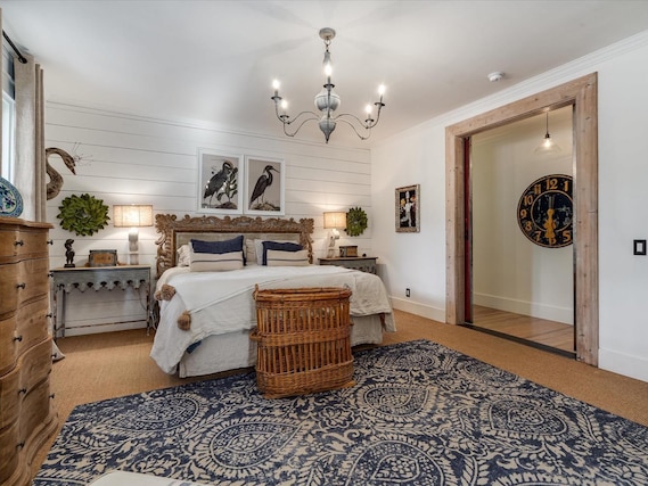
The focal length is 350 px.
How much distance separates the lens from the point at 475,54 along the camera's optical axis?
2.97 meters

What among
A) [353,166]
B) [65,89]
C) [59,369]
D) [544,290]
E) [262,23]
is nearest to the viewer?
[262,23]

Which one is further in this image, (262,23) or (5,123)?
(5,123)

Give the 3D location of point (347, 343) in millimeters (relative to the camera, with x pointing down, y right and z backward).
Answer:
(752, 184, -2635)

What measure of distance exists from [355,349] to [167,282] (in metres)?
1.83

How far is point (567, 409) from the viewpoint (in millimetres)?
2170

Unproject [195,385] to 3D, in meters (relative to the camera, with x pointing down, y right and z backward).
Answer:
(1.07, -0.96, -2.70)

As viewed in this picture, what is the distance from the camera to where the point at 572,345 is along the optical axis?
3480mm

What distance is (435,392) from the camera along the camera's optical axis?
2.46 m

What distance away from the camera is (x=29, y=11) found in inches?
99.7

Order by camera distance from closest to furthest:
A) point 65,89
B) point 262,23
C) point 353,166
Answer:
point 262,23 → point 65,89 → point 353,166

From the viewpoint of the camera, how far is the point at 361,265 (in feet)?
17.7

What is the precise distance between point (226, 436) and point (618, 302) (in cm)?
314

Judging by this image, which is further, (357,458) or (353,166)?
(353,166)

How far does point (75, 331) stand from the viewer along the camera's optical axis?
416 cm

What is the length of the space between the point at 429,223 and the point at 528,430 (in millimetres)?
3142

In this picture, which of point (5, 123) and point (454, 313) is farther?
point (454, 313)

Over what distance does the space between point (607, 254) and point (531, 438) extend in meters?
1.89

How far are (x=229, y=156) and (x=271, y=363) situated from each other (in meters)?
3.40

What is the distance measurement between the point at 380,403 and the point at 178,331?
1.55m

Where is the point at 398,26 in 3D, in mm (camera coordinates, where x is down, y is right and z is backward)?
(-1622, 559, -2612)

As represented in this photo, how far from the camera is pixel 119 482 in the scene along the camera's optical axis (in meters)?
0.87

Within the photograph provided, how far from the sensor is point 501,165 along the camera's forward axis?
210 inches
